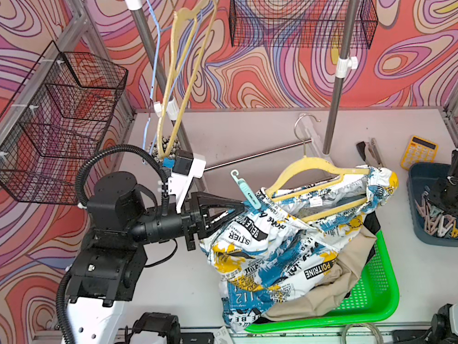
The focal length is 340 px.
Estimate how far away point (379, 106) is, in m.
1.252
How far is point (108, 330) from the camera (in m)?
0.432
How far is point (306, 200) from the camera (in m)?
0.640
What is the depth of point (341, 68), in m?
0.774
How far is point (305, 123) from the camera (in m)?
1.138
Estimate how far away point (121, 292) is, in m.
0.453
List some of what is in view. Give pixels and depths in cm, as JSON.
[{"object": "beige shorts", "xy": [327, 294], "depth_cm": 72.0}, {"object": "green plastic basket tray", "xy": [373, 296], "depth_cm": 82.0}]
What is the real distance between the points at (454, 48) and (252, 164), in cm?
74.5
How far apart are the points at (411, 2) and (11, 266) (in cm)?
119.2
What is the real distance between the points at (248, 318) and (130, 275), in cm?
32.8
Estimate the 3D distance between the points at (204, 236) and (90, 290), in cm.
16.9
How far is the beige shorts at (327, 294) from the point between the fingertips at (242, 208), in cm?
30.9
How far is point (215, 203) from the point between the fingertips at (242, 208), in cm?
5.2
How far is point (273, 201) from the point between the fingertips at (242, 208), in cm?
5.8
